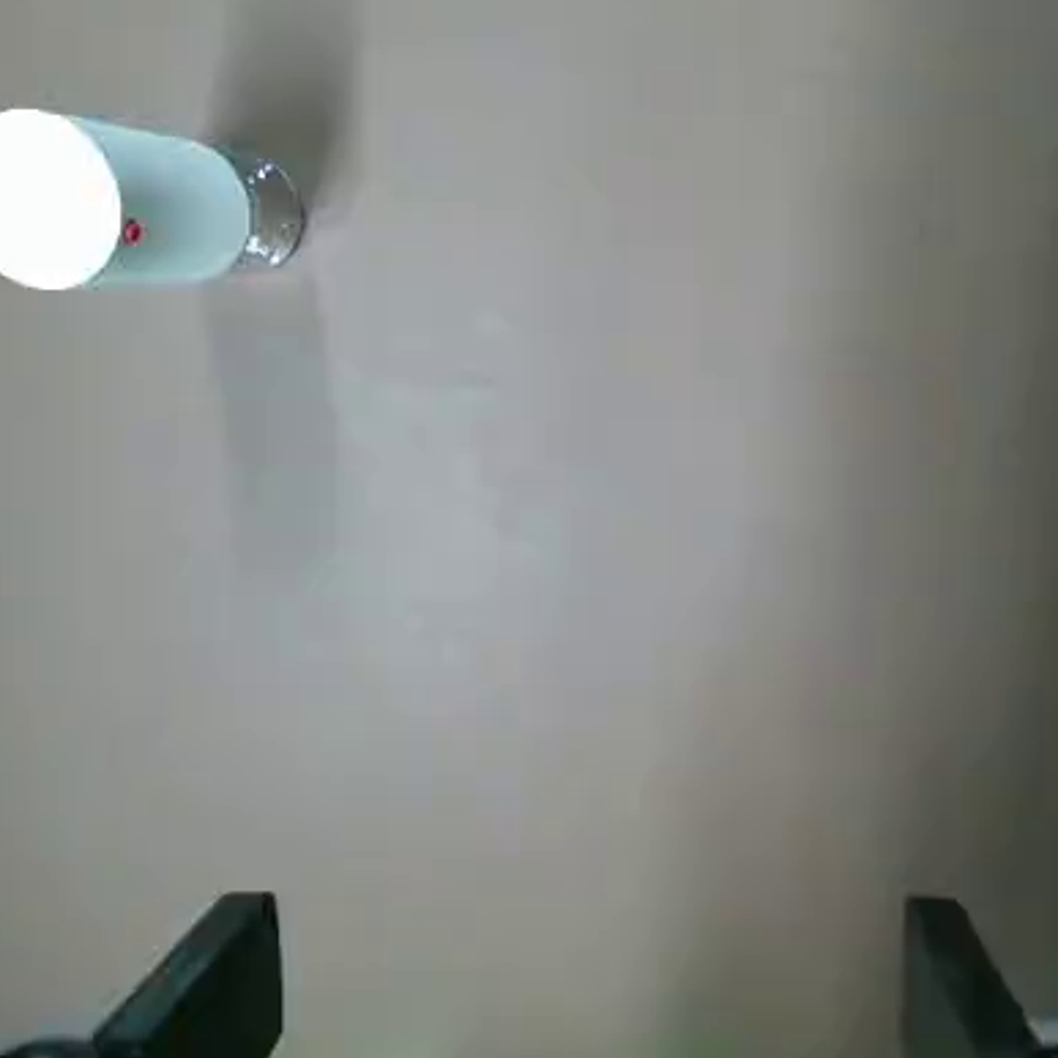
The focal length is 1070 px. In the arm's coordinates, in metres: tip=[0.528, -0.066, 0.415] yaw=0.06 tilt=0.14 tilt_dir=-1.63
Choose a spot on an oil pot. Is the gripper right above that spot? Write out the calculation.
Oil pot: pixel (121, 198)
Going straight down, the gripper lands at: (665, 458)
Offset right in the picture ≈ -0.182 m
Offset up in the picture ≈ 0.119 m
Picture right, in the arm's axes = (cos(yaw), sin(yaw)) = (cos(0.06), sin(0.06)) = (0.998, 0.060)
Picture up, in the arm's axes = (-sin(yaw), cos(yaw)) = (-0.060, 0.998)
Move = offset right × picture right + offset up × picture up = -0.182 × (0.998, 0.060) + 0.119 × (-0.060, 0.998) = (-0.189, 0.108) m
New position = tip + move = (0.528, -0.066) + (-0.189, 0.108) = (0.339, 0.042) m
Distance to move = √((-0.189)² + 0.108²) = 0.218 m
Lined up (within 0.02 m)? 0.218 ≥ 0.02, so no
